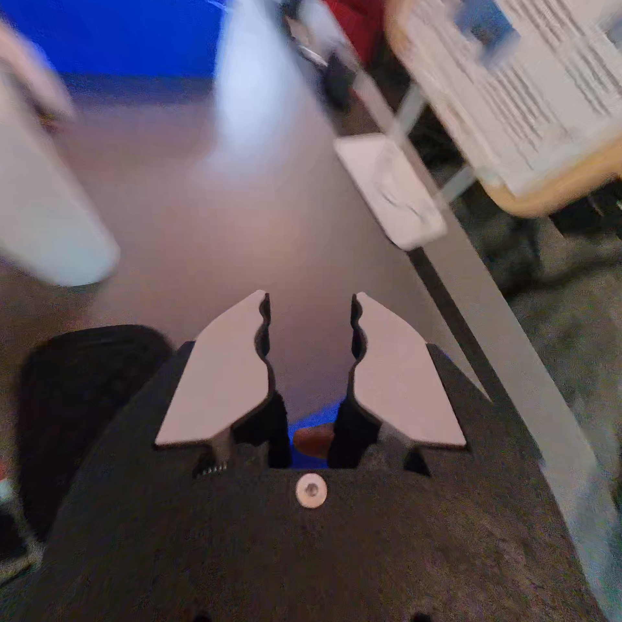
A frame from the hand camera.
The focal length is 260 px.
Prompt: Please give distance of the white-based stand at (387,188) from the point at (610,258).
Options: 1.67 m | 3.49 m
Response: 1.67 m

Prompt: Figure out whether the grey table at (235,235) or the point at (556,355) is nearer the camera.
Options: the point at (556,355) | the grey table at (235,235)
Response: the grey table at (235,235)

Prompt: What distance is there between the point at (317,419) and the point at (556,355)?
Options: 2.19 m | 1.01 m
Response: 2.19 m

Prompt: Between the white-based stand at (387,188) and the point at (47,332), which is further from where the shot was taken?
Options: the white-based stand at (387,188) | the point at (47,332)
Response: the white-based stand at (387,188)

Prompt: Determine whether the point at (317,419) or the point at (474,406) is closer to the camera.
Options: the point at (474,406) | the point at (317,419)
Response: the point at (474,406)

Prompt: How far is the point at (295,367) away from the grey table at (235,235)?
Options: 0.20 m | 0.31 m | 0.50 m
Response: 0.20 m

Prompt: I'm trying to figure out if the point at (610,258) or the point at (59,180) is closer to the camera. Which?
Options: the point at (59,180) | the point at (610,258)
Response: the point at (59,180)

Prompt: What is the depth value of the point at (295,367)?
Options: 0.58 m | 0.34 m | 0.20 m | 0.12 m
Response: 0.34 m

